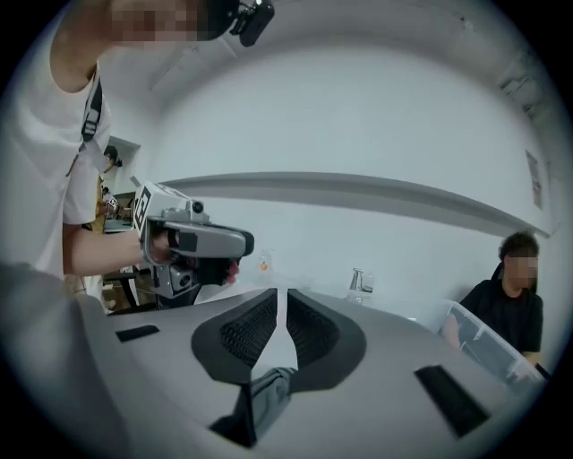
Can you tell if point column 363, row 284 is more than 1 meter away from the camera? No.
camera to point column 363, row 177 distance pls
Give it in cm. Depth: 65.4 centimeters.
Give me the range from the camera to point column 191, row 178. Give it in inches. Approximately 44.0 inches.
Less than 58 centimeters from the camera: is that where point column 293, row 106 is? No.
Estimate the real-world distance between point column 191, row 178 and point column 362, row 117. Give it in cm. Straight line: 145.7 centimeters.
